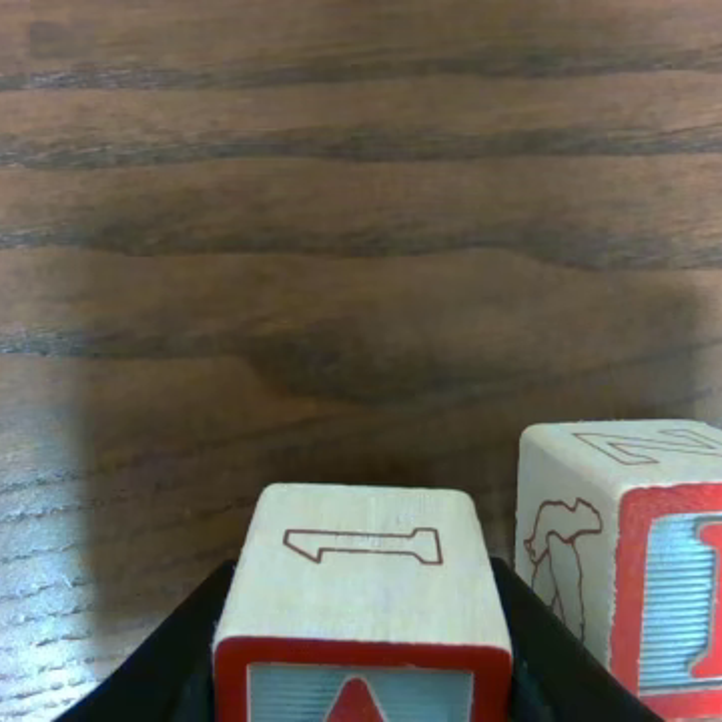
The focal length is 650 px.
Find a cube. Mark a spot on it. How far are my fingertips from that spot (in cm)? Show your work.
Where the fingertips would meet: at (348, 592), depth: about 9.5 cm
Cube: at (362, 638), depth: about 6.4 cm
Ahead = object depth - fingertip depth = 6.4 - 9.5 = -3.1 cm
Right of the fingertips: about 0.2 cm
Down from the fingertips: about -0.7 cm
Total distance = sqrt(ahead^2 + right^2 + down^2) = sqrt((-3.1)^2 + 0.2^2 + (-0.7)^2) = 3.2 cm
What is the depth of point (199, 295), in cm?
9.4
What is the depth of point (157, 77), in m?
0.089
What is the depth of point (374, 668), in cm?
6.4
